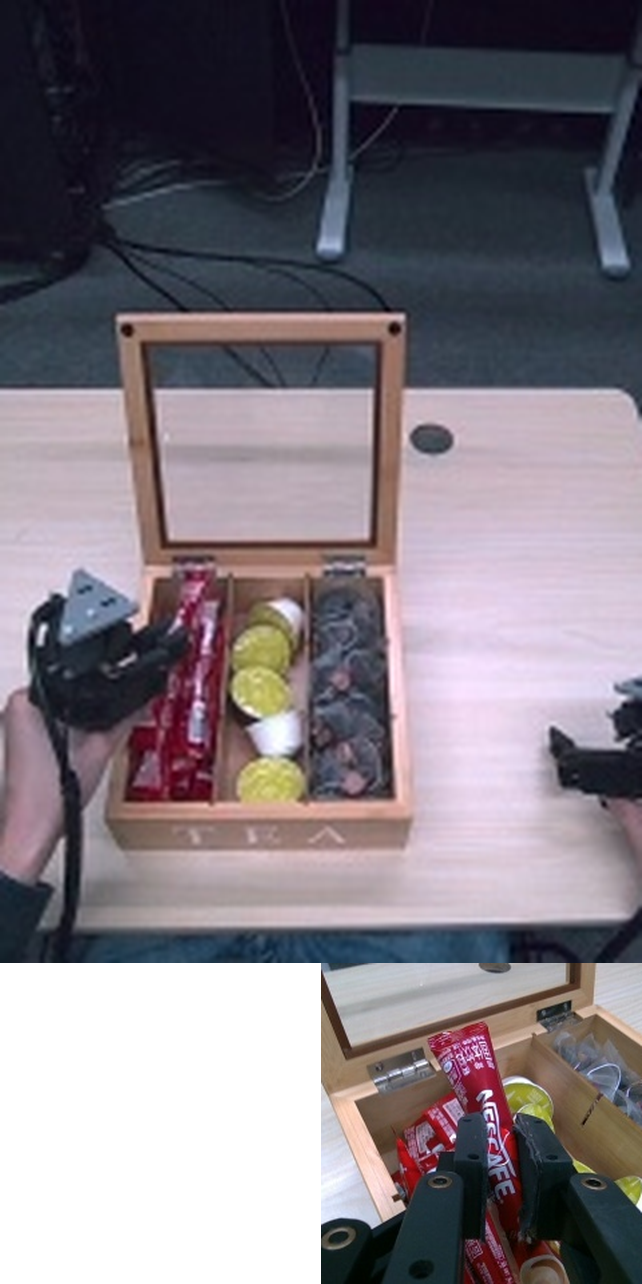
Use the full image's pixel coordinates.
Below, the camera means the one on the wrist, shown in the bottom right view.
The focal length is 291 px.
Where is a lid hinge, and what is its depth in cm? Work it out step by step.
Pixel: (400, 1071)
Edge pixels: (373, 1081), (427, 1061)
Span in the image = sqrt((427 - 373)^2 + (1081 - 1061)^2) = 58 px
Real span ≈ 3.8 cm
Depth = focal length * real span / span in the image = 291 * 3.8 / 58 = 19.1 cm
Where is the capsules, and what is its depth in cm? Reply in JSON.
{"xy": [526, 1093], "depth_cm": 21.3}
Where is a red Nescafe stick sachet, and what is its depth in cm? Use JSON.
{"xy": [485, 1090], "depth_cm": 11.1}
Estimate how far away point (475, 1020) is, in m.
0.205
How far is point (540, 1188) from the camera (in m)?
0.078
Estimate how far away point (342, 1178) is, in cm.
22.0
